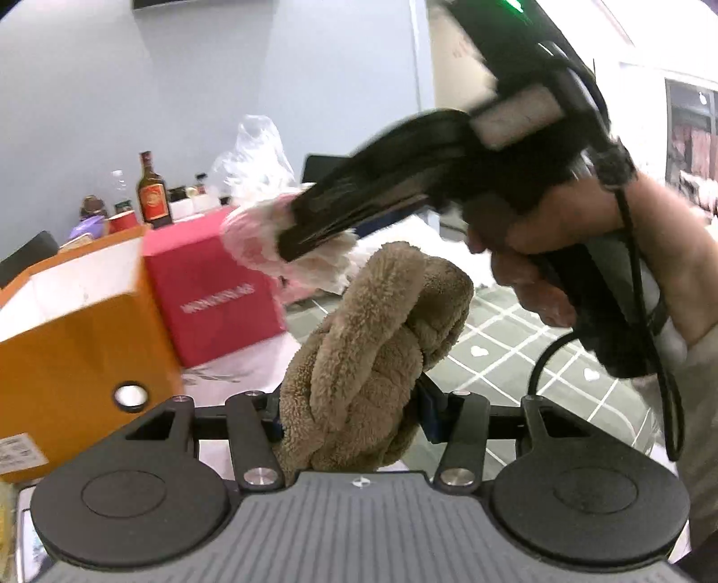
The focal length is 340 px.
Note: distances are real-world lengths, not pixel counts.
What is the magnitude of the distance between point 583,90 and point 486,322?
27.1 centimetres

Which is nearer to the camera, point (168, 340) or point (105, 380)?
point (105, 380)

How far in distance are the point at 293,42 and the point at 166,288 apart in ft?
4.210

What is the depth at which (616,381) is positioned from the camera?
0.200m

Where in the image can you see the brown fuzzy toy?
(377, 354)

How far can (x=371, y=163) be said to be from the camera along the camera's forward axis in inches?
4.46

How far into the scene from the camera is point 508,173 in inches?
4.58

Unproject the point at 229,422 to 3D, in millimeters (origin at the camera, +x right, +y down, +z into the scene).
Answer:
(-36, 34, 83)

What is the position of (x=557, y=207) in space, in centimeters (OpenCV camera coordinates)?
(7.4, -3.5, 10.8)

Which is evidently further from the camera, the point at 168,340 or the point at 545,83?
the point at 168,340

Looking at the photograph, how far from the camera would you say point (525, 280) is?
13.2 centimetres

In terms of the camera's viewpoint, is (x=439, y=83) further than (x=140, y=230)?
Yes

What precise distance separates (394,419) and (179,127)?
1.235 meters

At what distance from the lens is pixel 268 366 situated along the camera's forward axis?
289 mm

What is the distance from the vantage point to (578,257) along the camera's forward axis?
11.7 cm

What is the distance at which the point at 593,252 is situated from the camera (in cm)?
11.3

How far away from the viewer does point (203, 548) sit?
0.127 ft

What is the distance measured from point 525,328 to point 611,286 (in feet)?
0.681
